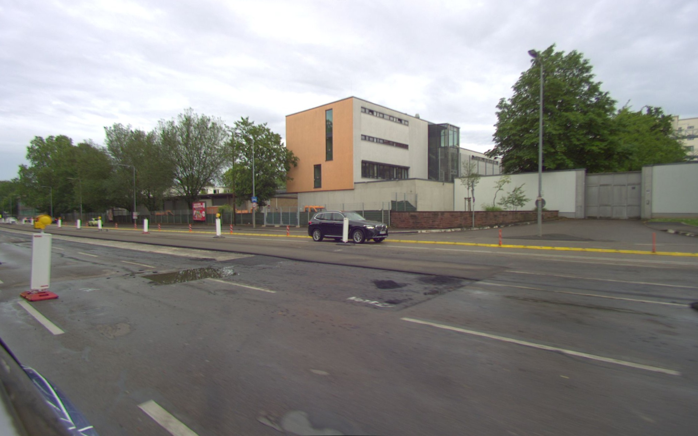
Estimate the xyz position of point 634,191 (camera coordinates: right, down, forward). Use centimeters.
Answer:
(2443, -209, 3042)

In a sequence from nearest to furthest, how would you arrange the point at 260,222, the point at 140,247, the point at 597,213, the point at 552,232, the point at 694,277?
1. the point at 694,277
2. the point at 140,247
3. the point at 552,232
4. the point at 597,213
5. the point at 260,222

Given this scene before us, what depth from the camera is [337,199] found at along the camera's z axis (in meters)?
42.6

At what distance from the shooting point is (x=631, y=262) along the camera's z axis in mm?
9875

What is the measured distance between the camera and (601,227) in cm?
2516

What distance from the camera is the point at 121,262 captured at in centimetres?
1339

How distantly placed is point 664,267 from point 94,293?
13.4 m

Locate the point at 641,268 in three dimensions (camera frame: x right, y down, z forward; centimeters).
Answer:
(737, 125, 898)

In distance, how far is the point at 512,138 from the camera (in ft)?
117

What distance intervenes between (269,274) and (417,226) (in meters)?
22.1

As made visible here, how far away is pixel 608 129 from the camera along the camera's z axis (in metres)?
34.3

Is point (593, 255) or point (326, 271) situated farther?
point (593, 255)

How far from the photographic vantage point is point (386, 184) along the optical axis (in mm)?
37669

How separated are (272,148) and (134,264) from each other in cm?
3482

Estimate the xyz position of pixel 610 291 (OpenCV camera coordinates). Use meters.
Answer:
(5.14, 1.41, 6.99)

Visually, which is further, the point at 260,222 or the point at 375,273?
the point at 260,222

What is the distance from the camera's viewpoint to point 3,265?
13.5m

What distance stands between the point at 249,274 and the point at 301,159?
37818 mm

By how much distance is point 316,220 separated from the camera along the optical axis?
65.5 ft

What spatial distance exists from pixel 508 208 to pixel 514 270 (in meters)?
30.2

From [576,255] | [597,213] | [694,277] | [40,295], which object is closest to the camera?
[40,295]

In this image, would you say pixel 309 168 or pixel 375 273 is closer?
pixel 375 273

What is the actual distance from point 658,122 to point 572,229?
36665 mm
